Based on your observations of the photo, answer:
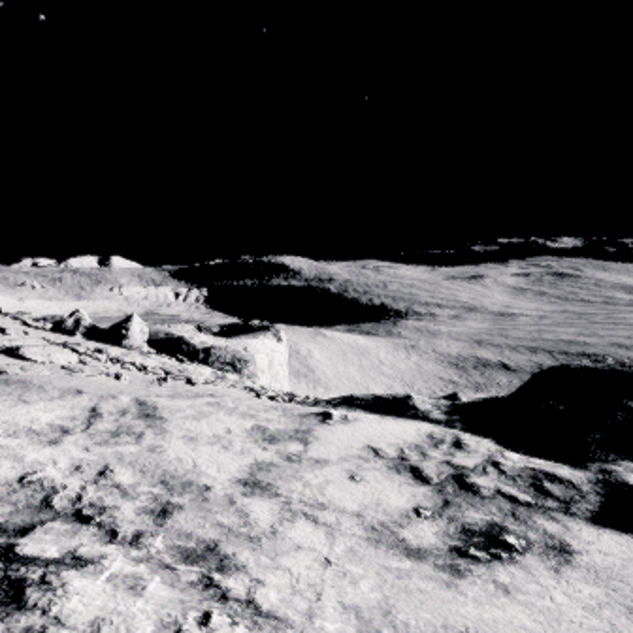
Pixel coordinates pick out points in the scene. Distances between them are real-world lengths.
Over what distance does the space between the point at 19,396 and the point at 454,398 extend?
34.1ft

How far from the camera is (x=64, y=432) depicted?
28.8ft

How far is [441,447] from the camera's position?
32.3ft

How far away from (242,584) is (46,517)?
7.67ft

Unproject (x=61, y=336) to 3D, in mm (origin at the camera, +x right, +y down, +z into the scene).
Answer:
(-15905, 1293, 37860)

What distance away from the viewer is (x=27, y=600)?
4.46 m

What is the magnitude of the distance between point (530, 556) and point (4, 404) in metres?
7.91

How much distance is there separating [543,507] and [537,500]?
0.56ft

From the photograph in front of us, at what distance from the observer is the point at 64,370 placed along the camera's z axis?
831 inches

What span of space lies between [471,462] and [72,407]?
640 centimetres

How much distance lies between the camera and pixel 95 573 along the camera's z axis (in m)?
5.00

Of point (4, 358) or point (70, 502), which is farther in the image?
point (4, 358)

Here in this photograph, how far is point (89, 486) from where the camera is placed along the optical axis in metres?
6.97

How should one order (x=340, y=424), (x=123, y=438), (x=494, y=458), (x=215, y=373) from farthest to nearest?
(x=215, y=373) → (x=340, y=424) → (x=494, y=458) → (x=123, y=438)

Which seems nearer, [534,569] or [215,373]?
[534,569]

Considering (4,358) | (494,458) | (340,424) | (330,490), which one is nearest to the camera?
(330,490)

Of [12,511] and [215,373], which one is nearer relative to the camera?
[12,511]

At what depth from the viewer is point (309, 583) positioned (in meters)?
5.58

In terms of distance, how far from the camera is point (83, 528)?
5959 millimetres

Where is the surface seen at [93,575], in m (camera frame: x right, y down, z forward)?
(-1.81, 2.11, 4.95)

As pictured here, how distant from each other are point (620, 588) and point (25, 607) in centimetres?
574

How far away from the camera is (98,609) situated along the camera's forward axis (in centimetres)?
444

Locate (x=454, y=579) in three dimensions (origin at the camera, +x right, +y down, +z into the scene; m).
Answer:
(1.41, 2.68, 6.14)
